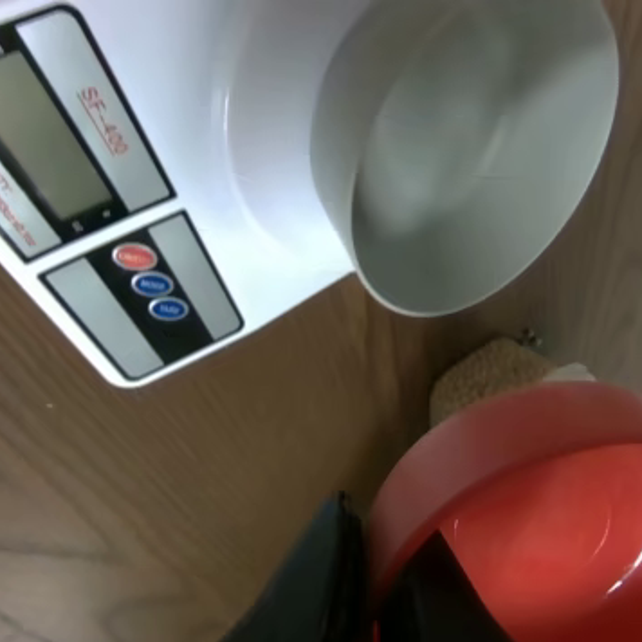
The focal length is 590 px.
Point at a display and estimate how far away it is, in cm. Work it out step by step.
Pixel: (2, 87)
Edges: (10, 153), (62, 118)
Span in pixels = √((62 - 10)² + (153 - 118)²) = 63 px
Real span ≈ 1.9 cm
Distance = focal length × real span / span in pixels = 590 × 1.9 / 63 = 17.8 cm
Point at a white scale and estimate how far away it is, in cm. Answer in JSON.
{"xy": [195, 154], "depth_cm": 20.1}
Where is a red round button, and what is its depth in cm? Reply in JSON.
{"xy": [136, 255], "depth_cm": 21.5}
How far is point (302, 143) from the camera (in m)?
0.200
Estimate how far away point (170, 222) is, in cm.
21.3
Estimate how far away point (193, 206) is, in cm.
21.4
